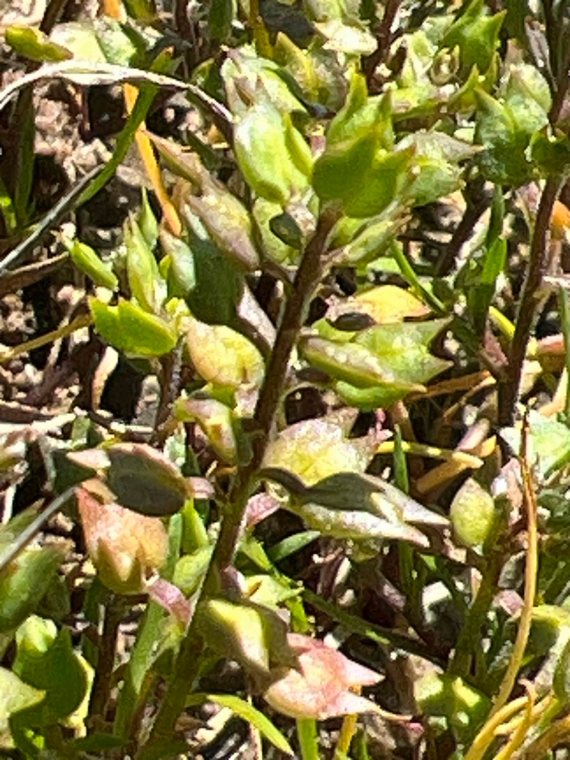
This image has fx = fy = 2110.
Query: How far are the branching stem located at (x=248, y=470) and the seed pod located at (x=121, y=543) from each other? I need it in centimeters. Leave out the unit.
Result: 0.7
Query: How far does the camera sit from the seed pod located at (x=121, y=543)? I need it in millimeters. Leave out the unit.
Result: 74
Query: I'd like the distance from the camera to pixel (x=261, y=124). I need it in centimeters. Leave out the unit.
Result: 6.6
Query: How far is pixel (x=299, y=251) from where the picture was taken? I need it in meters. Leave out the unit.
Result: 0.066
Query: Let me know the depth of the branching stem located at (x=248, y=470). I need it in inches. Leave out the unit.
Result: 2.8
